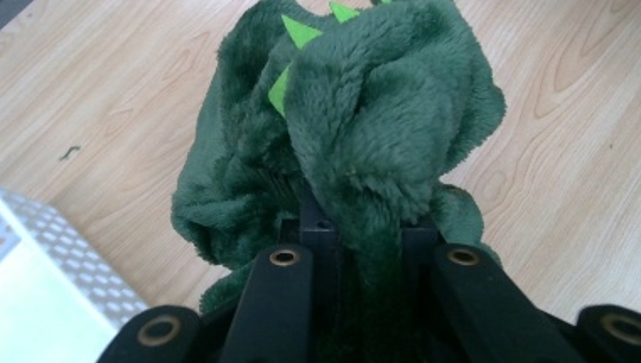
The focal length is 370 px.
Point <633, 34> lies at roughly 287 mm from the camera.
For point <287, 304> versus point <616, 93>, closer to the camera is point <287, 304>.
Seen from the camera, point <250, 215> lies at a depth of 119 mm.
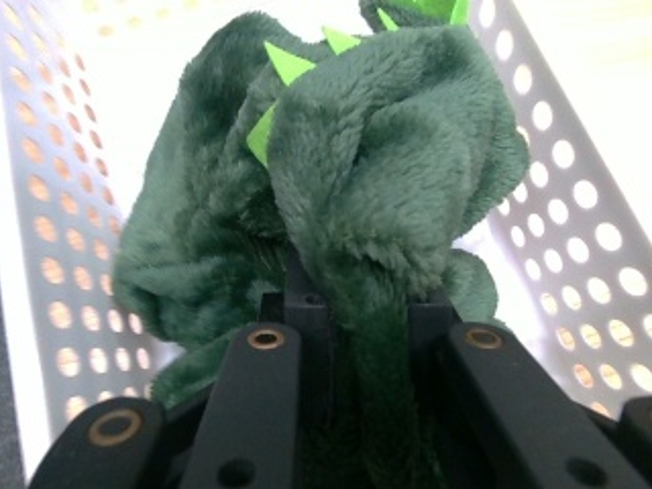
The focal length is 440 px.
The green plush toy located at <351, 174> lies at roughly 81 mm from the camera.
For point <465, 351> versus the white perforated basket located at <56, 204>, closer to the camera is point <465, 351>.
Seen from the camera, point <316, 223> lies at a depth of 81 mm.
